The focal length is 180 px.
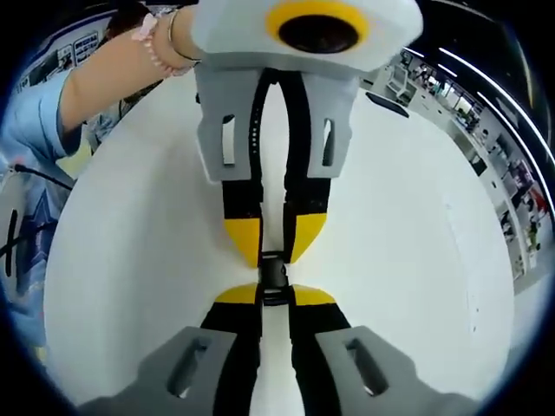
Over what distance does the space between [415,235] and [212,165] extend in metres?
0.22

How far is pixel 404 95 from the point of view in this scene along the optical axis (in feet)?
6.31

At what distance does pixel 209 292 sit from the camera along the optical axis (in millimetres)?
111

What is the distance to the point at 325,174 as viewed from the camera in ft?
0.33

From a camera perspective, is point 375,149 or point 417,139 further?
point 417,139

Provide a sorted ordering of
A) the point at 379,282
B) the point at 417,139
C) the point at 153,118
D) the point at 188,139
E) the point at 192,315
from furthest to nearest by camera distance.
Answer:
the point at 417,139
the point at 153,118
the point at 188,139
the point at 379,282
the point at 192,315

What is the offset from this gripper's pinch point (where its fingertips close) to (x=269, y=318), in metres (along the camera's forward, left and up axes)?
(-0.019, 0.017, -0.022)

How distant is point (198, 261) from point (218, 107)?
0.10 metres

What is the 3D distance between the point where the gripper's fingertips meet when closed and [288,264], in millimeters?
13

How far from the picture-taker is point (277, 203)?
0.16 meters

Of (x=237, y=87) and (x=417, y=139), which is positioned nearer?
(x=237, y=87)

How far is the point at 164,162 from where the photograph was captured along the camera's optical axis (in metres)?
0.17

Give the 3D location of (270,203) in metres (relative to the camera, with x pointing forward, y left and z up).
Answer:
(0.160, 0.006, 0.003)

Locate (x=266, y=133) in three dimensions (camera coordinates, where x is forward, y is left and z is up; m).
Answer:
(0.217, 0.014, 0.091)

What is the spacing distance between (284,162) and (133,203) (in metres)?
0.16

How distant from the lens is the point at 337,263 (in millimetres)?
138

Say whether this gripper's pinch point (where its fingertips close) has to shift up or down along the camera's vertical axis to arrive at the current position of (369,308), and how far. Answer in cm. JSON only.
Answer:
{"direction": "down", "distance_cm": 2.8}

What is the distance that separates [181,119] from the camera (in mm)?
216

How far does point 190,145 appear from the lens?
18.7 centimetres

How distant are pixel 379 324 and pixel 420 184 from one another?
225 millimetres

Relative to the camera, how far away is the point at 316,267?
5.27 inches

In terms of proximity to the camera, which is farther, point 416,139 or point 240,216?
point 416,139

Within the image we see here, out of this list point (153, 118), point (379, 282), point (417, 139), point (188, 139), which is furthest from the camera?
point (417, 139)

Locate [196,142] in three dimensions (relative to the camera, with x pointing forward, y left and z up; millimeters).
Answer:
(190, 95, 75)

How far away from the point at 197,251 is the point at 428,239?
252mm

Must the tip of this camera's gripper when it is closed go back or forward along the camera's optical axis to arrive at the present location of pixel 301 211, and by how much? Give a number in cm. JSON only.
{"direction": "back", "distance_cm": 2.1}

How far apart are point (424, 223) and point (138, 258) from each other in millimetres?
310
